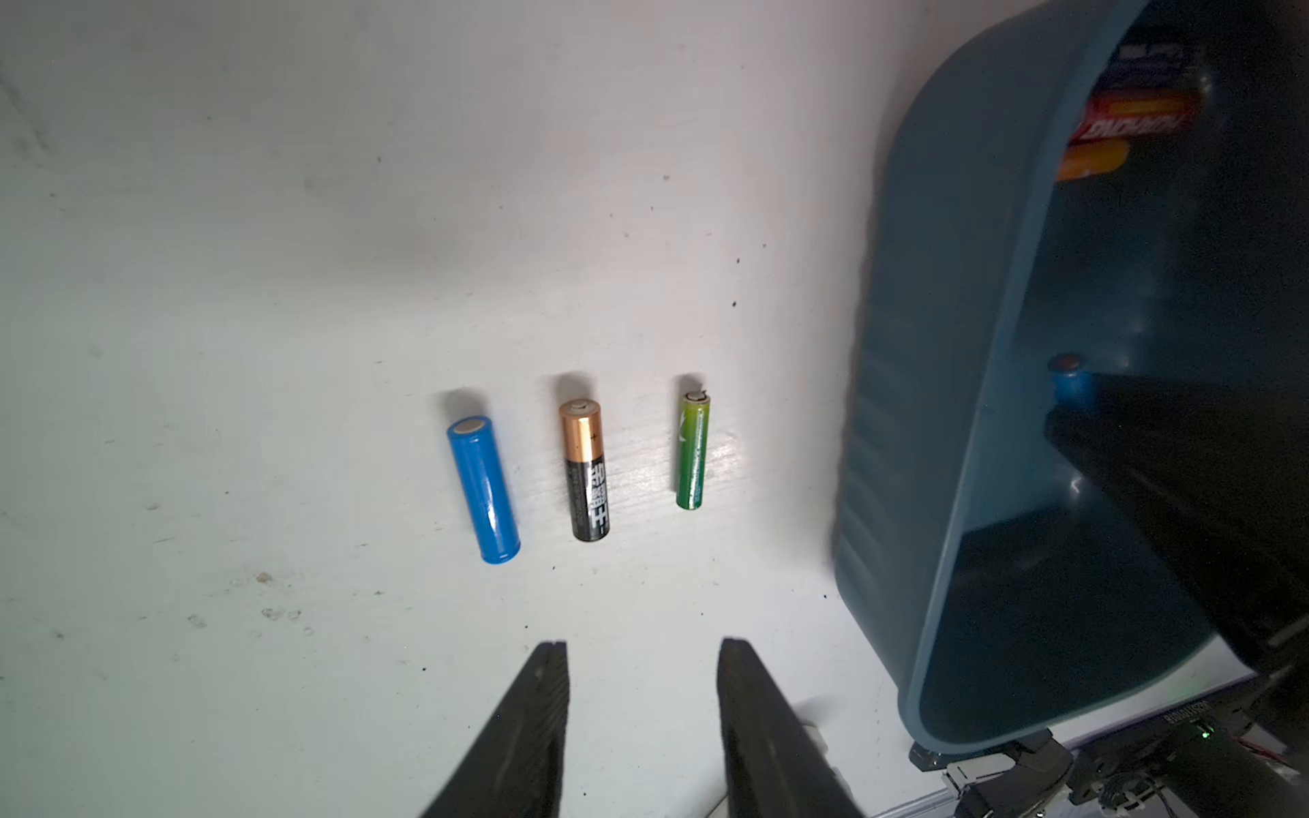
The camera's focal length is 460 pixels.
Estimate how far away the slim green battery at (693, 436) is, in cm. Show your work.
True size ≈ 4.4 cm
Opposite edges: (689, 509), (696, 390)
Size in the image = √((696 - 689)² + (509 - 390)²) = 119 px
Depth = focal length × true size / size in the image = 460 × 4.4 / 119 = 17.0 cm
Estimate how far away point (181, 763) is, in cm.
17.7
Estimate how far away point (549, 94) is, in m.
0.122
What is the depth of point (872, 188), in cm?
15.1
